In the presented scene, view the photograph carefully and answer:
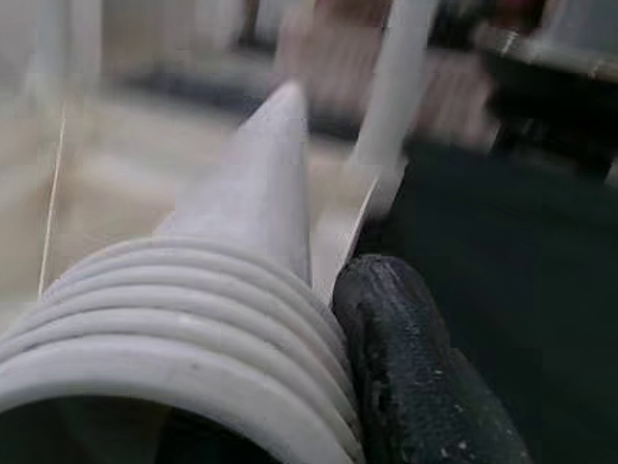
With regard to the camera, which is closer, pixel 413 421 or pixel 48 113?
pixel 413 421

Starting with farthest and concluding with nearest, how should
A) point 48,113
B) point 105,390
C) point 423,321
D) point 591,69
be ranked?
1. point 591,69
2. point 48,113
3. point 423,321
4. point 105,390

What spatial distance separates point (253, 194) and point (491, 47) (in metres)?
0.948

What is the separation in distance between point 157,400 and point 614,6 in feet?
3.403

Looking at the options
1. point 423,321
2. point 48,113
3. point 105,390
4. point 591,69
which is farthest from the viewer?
point 591,69

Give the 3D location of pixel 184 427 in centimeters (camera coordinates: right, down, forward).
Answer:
(-1.3, 2.1, 6.1)

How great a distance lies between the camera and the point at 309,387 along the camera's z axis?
0.199 feet

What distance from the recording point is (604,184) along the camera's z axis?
76.2 cm

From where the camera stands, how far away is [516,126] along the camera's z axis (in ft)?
3.339

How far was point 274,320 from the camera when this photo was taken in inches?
2.58

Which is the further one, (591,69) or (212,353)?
(591,69)

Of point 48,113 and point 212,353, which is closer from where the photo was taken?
point 212,353

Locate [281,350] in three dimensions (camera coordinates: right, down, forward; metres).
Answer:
(-0.003, 0.013, 0.063)

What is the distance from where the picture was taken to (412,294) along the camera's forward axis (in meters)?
0.081

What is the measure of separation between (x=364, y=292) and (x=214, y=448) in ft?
0.106

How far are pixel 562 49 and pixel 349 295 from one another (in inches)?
38.38

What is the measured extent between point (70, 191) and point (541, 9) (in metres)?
0.946

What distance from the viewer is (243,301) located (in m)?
0.065

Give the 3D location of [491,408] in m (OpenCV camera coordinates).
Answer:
(0.020, 0.019, 0.064)

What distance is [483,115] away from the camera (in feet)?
3.419

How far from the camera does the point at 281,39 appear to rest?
1255 mm

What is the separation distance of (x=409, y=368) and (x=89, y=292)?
3.7 centimetres

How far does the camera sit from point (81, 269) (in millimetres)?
69
